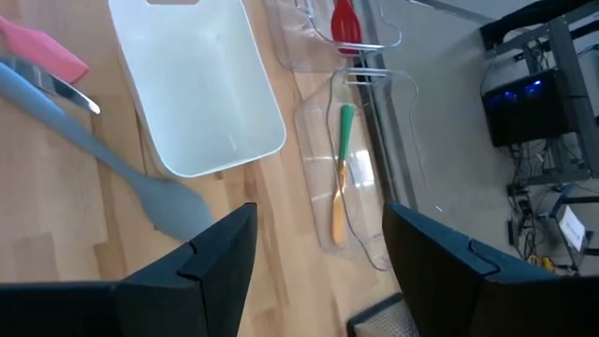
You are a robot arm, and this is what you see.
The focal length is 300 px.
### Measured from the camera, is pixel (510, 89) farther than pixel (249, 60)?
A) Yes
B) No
A) Yes

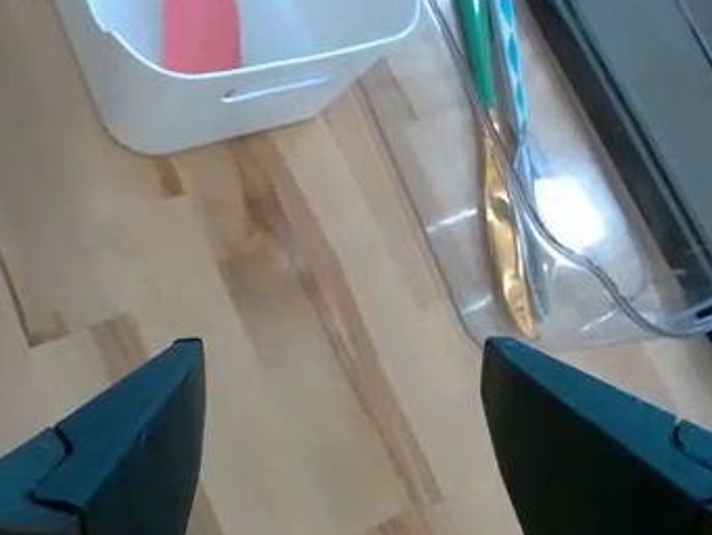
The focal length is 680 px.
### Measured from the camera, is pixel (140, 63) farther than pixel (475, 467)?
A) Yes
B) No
B) No

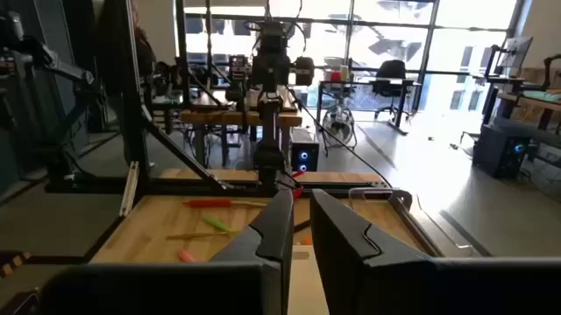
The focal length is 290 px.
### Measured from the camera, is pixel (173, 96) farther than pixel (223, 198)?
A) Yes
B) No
A) Yes

